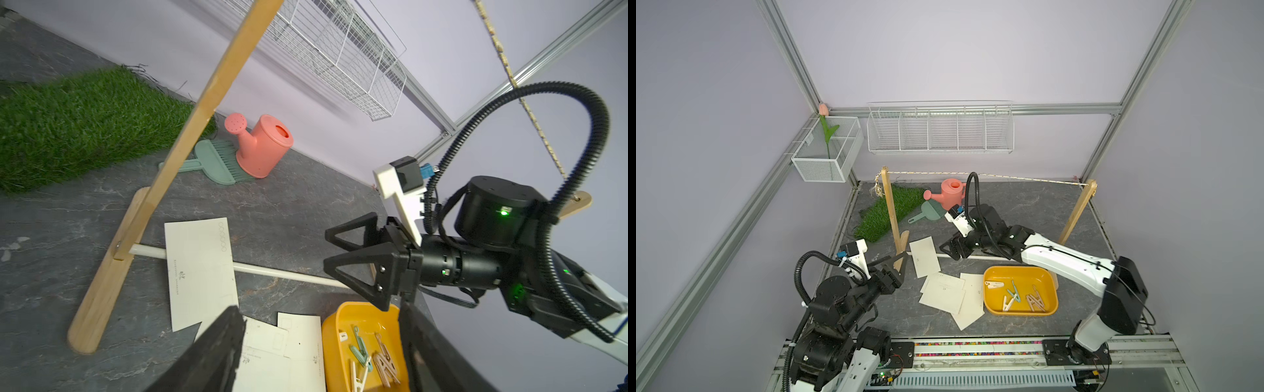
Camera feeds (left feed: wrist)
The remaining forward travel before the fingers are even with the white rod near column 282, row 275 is 270 mm.
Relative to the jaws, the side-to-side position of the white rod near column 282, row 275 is 70 mm to the left.
